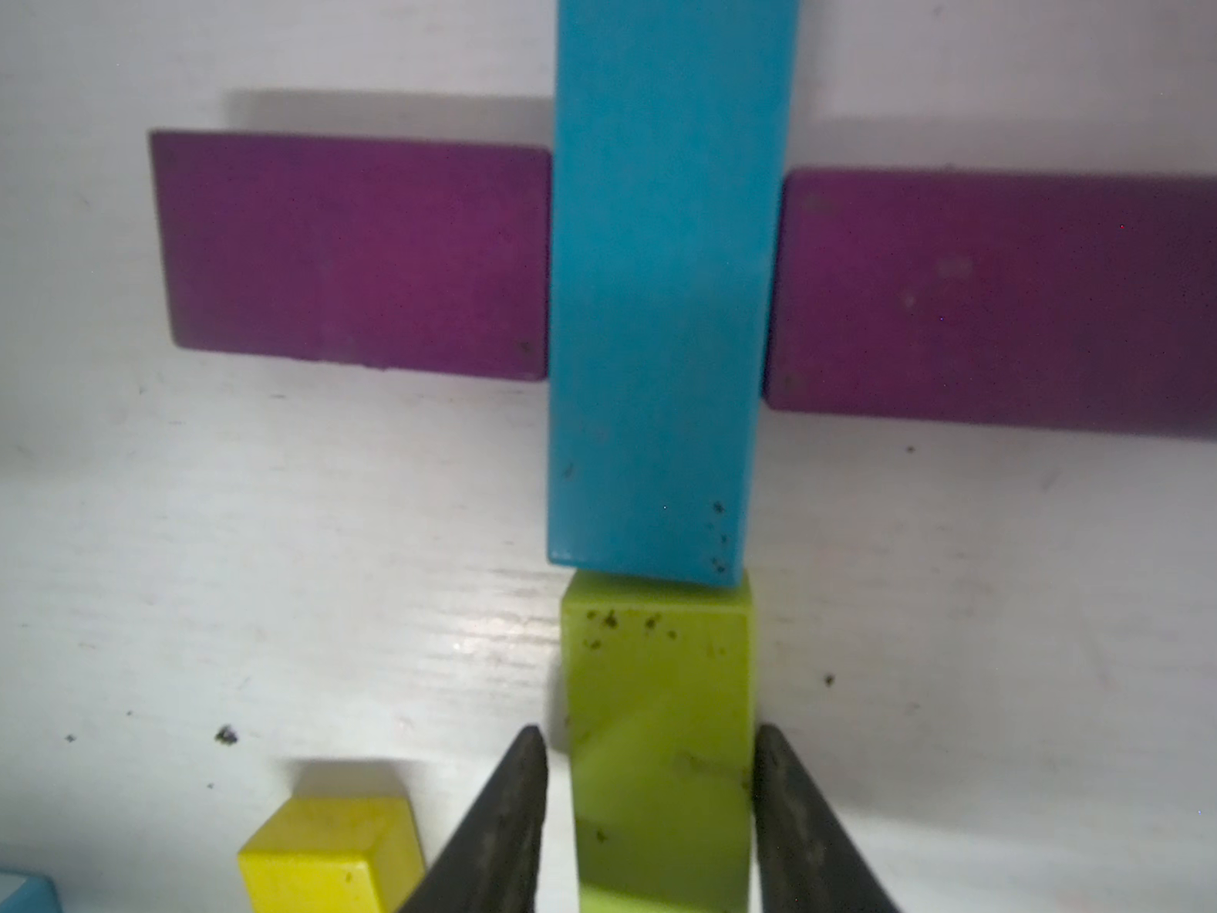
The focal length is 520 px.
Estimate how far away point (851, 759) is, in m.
0.092
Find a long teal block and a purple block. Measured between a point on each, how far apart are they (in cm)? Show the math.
Long teal block: pixel (672, 72), depth ≈ 6.0 cm
Purple block: pixel (365, 252), depth ≈ 7.0 cm
Offset in the image plane ≈ 4.4 cm
Depth offset = 7.0 - 6.0 = 1.0 cm
Total distance = √(offset in the image plane² + depth offset²) = √(4.4² + 1.0²) = 4.5 cm
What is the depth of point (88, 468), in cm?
9.6
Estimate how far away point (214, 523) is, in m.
0.096
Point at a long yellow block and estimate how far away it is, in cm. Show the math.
Pixel: (658, 641)
Edges: (570, 749), (752, 746)
Apparent size = √((752 - 570)² + (749 - 746)²) = 182 px
Physical size ≈ 2.8 cm
Depth = focal length · physical size / apparent size = 520 · 2.8 / 182 = 8.0 cm
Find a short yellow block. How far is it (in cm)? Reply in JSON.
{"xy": [334, 860], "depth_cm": 9.6}
